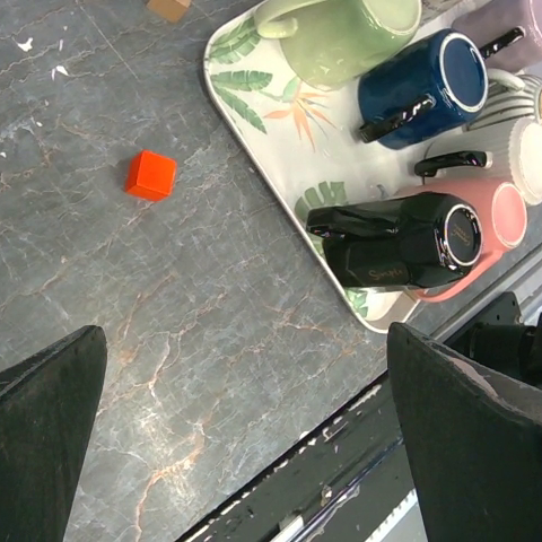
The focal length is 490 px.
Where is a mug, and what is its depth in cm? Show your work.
Pixel: (424, 93)
Opposite edges: (359, 134), (481, 57)
Size in the image = √((481 − 359)² + (134 − 57)²) = 144 px
Real size ≈ 12.9 cm
Distance from the camera = focal length × real size / size in the image = 490 × 12.9 / 144 = 43.9 cm
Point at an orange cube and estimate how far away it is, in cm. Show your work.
Pixel: (151, 177)
Opposite edges: (130, 170), (173, 182)
Size in the image = √((173 − 130)² + (182 − 170)²) = 45 px
Real size ≈ 3.0 cm
Distance from the camera = focal length × real size / size in the image = 490 × 3.0 / 45 = 32.7 cm
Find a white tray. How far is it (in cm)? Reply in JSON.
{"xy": [294, 121], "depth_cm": 42.8}
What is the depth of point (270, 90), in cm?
41.7
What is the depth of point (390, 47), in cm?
38.2
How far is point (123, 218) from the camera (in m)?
0.343
